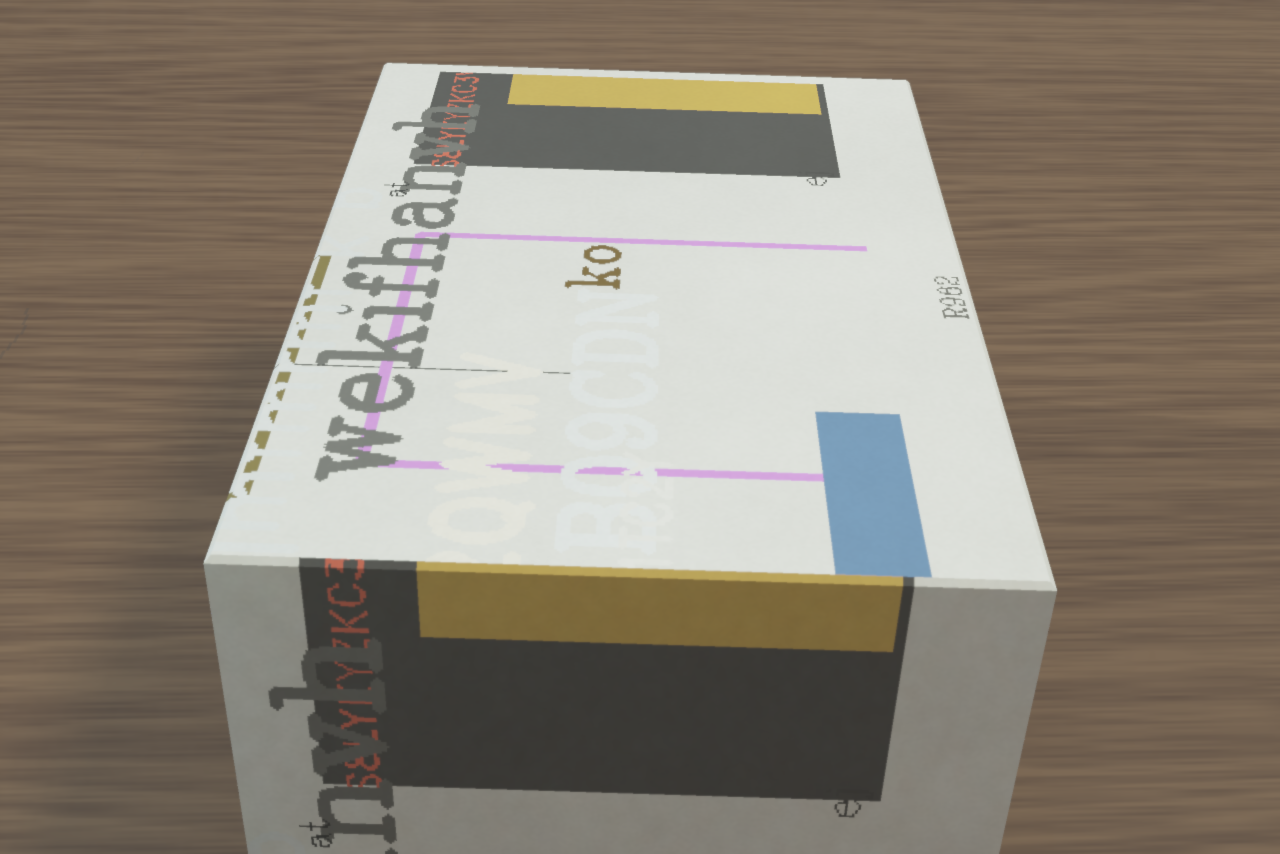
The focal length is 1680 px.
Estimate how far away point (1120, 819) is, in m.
0.264
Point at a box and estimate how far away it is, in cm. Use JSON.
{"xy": [631, 487], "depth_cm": 21.5}
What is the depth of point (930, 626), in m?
0.205
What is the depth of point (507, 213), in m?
0.276
